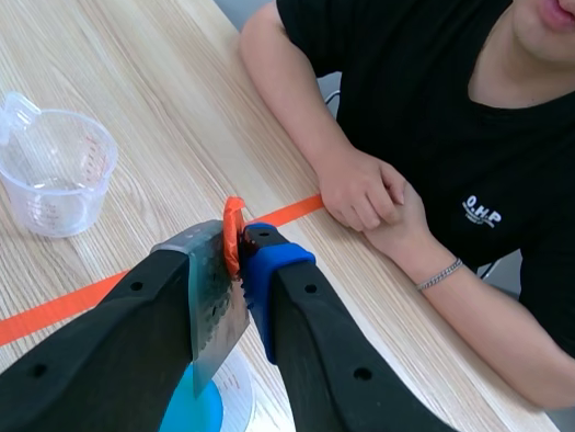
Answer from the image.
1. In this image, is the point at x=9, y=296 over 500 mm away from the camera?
no
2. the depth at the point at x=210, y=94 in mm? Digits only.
598
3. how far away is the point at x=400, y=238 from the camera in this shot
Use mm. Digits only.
544
